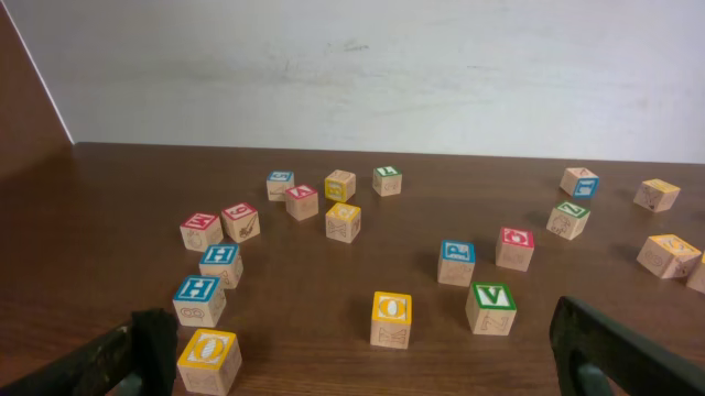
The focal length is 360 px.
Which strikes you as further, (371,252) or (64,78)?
(64,78)

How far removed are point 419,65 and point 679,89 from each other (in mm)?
406

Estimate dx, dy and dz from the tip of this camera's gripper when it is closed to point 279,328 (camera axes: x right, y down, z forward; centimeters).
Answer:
(-6.3, 7.8, 21.3)

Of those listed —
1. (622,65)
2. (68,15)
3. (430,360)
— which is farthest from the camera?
(68,15)

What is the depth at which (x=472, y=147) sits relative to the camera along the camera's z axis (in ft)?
2.06

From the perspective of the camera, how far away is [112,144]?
68.2cm

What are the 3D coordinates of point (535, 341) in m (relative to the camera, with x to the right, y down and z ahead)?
(0.151, 0.118, 0.293)

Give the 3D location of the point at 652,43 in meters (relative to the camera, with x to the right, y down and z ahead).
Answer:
(0.442, -0.230, 0.523)

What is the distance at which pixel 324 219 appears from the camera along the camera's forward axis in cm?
45.5

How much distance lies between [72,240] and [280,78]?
0.37 metres

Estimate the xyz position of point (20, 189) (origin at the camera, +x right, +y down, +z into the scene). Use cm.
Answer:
(-50.0, -1.3, 53.1)

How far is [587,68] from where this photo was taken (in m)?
0.55

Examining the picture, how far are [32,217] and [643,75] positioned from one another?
90.0 centimetres

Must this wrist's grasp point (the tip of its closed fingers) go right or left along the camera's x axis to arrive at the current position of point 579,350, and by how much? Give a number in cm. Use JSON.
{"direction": "right", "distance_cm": 5.1}

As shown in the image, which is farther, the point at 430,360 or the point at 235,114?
the point at 235,114

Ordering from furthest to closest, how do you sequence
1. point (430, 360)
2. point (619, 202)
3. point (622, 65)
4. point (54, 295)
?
point (622, 65), point (619, 202), point (54, 295), point (430, 360)

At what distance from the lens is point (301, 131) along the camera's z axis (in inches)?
25.17

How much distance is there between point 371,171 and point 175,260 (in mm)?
313

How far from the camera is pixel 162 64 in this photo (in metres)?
0.60

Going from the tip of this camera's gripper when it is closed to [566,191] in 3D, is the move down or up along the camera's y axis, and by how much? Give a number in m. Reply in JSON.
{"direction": "up", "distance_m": 0.043}

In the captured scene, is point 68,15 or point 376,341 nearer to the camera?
point 376,341

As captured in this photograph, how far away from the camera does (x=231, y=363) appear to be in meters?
0.26

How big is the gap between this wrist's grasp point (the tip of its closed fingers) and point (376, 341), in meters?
0.21

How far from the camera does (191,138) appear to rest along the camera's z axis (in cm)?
66.6

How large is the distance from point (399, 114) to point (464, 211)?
222 millimetres

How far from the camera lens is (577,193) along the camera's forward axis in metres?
0.50

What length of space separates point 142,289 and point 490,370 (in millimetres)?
323
